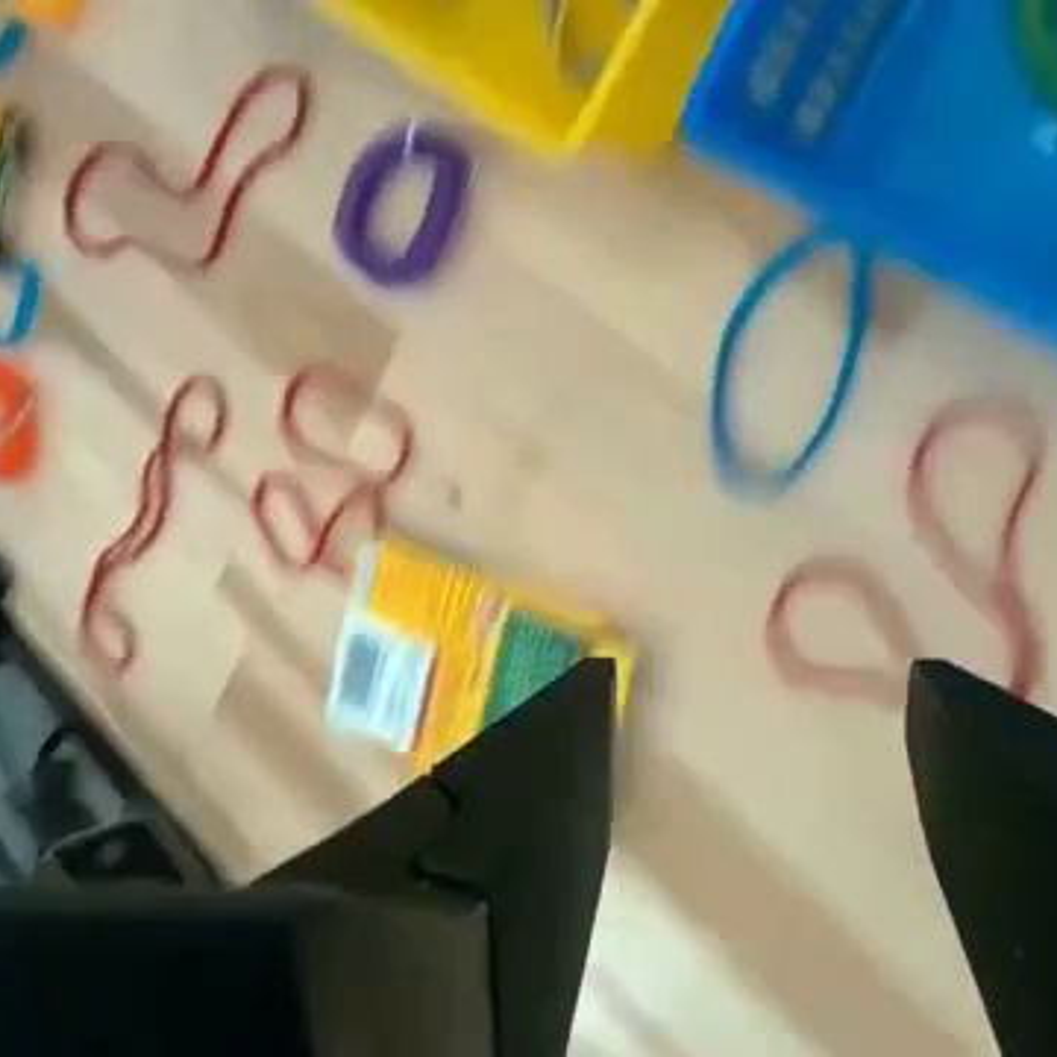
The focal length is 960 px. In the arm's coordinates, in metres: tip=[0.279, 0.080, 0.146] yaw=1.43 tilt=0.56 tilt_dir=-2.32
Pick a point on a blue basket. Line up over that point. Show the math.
Blue basket: pixel (864, 98)
Going straight down, the gripper lands at: (990, 575)
Gap right in the image ≈ -0.033 m
Gap up in the image ≈ 0.126 m
Image right, in the arm's axes = (cos(yaw), sin(yaw)) = (cos(1.43), sin(1.43)) = (0.140, 0.990)
Image up, in the arm's axes = (-sin(yaw), cos(yaw)) = (-0.990, 0.140)
Move = gap right × image right + gap up × image up = -0.033 × (0.140, 0.990) + 0.126 × (-0.990, 0.140) = (-0.129, -0.015) m
Goal = tip + move = (0.279, 0.080) + (-0.129, -0.015) = (0.150, 0.065) m
Length of the move = √((-0.129)² + (-0.015)²) = 0.130 m
Lined up to begin with (within 0.02 m)? 0.130 ≥ 0.02, so no
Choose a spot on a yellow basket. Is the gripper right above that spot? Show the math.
Yellow basket: pixel (491, 48)
Going straight down, the gripper lands at: (990, 575)
Gap right in the image ≈ -0.149 m
Gap up in the image ≈ 0.159 m
Image right, in the arm's axes = (cos(yaw), sin(yaw)) = (cos(1.43), sin(1.43)) = (0.140, 0.990)
Image up, in the arm's axes = (-sin(yaw), cos(yaw)) = (-0.990, 0.140)
Move = gap right × image right + gap up × image up = -0.149 × (0.140, 0.990) + 0.159 × (-0.990, 0.140) = (-0.178, -0.125) m
Goal = tip + move = (0.279, 0.080) + (-0.178, -0.125) = (0.101, -0.045) m
Length of the move = √((-0.178)² + (-0.125)²) = 0.218 m
Lined up (within 0.02 m)? 0.218 ≥ 0.02, so no
